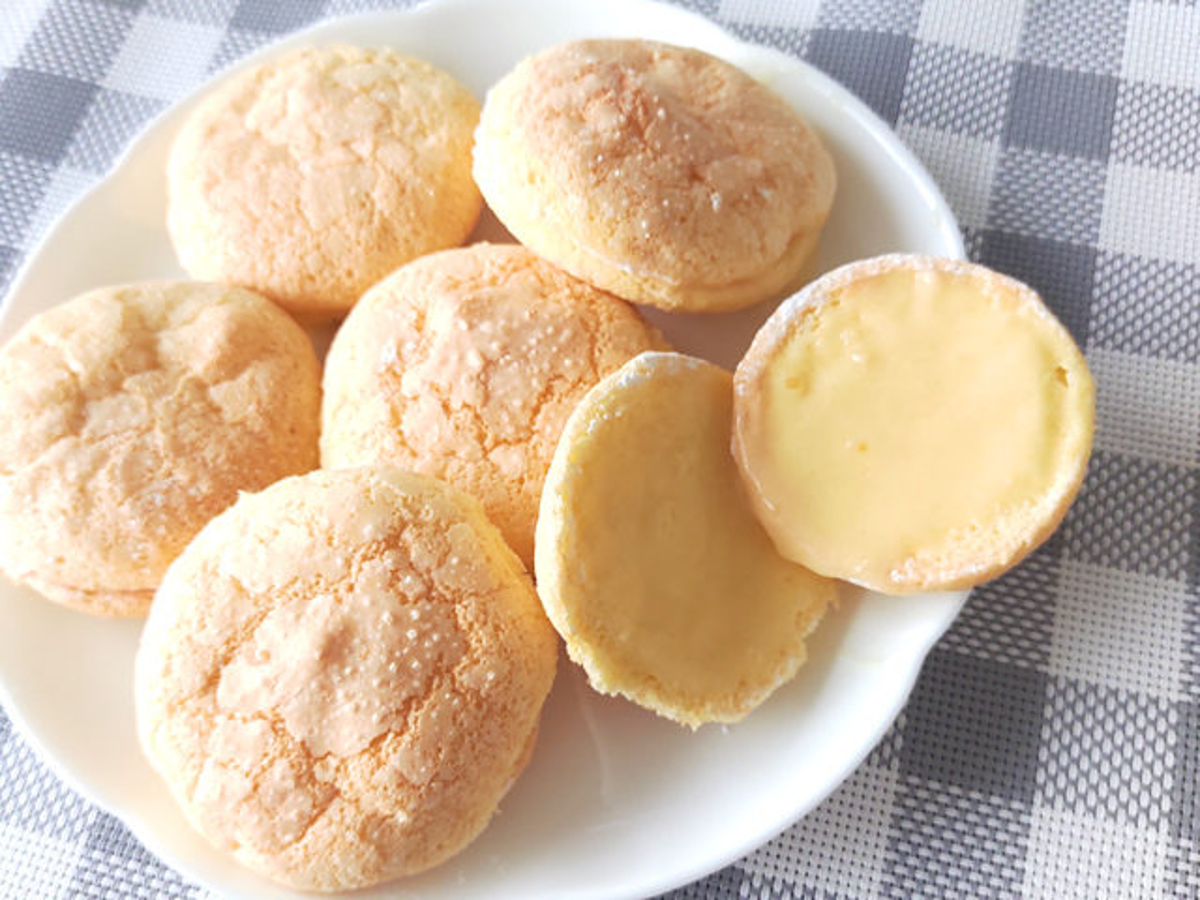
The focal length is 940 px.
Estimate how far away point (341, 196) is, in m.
0.21
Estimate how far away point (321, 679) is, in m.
0.16
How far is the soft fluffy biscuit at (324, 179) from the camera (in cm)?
22.4
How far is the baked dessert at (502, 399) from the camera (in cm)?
20.4
